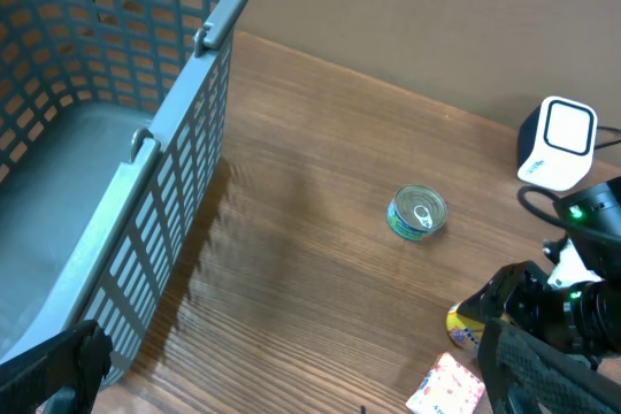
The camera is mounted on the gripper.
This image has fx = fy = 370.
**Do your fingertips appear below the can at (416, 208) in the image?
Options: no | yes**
yes

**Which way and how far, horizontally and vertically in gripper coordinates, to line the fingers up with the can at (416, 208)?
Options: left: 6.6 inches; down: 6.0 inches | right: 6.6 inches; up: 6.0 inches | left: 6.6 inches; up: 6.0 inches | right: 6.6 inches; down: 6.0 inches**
right: 6.6 inches; down: 6.0 inches

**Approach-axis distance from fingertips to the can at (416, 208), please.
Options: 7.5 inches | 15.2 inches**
15.2 inches

